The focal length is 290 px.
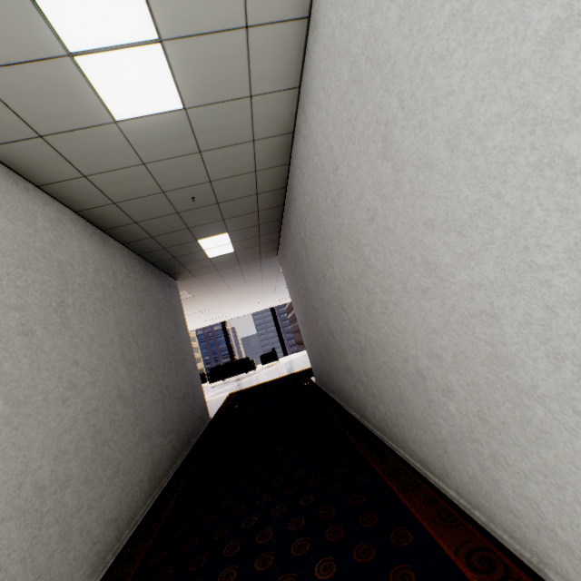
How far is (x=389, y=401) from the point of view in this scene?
228 cm

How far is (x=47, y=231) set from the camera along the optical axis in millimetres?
2445

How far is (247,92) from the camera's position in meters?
2.17

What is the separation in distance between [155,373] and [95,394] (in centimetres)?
139

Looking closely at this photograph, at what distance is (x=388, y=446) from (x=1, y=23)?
3681 millimetres

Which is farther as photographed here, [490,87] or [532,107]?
[490,87]

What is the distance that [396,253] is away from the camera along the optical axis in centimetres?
157

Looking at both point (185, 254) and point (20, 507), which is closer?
point (20, 507)

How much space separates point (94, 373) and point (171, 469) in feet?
5.69

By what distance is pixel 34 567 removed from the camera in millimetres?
1546

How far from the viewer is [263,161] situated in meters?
3.05

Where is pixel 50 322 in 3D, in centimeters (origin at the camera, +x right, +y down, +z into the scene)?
(-180, 24, 218)

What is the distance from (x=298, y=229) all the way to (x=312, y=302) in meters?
1.09

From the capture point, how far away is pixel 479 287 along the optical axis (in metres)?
1.06

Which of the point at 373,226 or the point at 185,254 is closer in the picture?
the point at 373,226

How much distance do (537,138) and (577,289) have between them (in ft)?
1.31

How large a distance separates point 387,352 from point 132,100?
2.46m

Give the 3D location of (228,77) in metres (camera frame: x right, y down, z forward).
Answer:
(-0.43, -1.47, 2.01)

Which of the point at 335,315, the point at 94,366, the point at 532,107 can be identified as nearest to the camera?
the point at 532,107

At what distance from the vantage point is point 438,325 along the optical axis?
1.38m

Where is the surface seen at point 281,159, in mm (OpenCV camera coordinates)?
(-93, -1408, 3119)

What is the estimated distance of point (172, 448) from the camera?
12.1ft

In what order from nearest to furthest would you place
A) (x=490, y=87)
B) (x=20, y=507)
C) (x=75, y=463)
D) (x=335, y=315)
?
1. (x=490, y=87)
2. (x=20, y=507)
3. (x=75, y=463)
4. (x=335, y=315)
